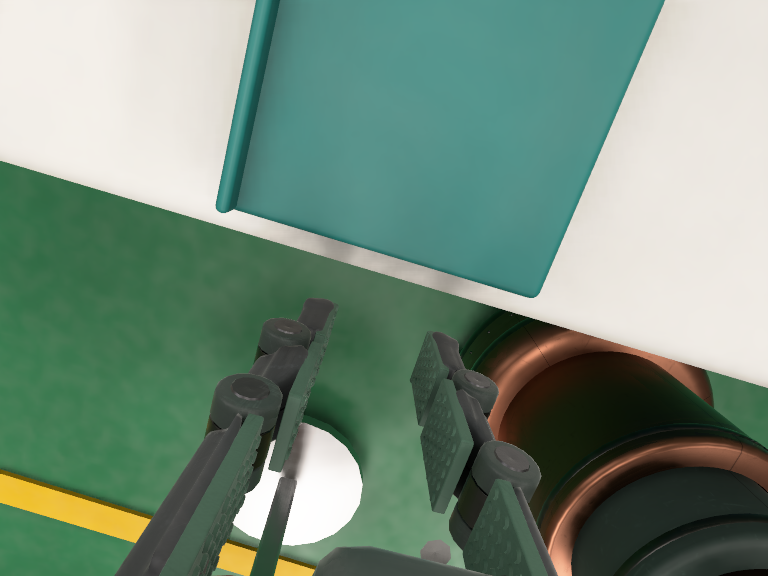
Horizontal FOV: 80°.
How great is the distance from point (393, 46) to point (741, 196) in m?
0.166

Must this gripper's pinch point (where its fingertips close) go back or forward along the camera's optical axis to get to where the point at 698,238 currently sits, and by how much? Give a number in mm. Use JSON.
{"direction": "forward", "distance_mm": 28}

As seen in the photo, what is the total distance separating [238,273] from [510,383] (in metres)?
0.615

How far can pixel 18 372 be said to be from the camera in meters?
1.079

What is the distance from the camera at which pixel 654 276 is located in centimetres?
20.3

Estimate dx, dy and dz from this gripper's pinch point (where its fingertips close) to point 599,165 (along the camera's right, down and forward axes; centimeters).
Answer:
(9.2, -7.9, 1.9)

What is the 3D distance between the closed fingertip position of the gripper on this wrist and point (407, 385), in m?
0.947

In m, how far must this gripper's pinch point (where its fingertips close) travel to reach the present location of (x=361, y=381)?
0.941

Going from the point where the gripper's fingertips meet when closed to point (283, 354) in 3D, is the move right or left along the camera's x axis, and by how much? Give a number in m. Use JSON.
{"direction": "left", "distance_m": 0.026}

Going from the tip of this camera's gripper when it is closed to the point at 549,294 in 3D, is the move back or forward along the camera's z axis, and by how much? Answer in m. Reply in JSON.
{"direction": "forward", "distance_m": 0.035}

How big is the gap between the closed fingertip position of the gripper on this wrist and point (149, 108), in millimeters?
135

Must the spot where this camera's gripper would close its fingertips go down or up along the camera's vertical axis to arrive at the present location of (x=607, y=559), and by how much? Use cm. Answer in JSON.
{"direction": "down", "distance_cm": 31.1}

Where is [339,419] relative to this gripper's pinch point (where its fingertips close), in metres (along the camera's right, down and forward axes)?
(-0.105, 0.292, 0.950)

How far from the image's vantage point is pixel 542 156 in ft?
0.426

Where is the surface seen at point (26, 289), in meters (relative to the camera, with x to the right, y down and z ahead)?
(-0.793, 0.003, 1.018)

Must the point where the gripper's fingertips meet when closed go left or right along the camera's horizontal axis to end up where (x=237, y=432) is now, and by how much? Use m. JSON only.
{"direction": "left", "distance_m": 0.027}

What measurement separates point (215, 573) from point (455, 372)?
56.13 inches

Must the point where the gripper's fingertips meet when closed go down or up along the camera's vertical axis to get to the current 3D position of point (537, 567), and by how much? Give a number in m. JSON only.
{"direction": "down", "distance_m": 0.023}

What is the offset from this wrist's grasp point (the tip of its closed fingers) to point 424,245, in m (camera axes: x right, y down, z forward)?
(0.016, -0.042, -0.032)

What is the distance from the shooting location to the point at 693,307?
0.207m
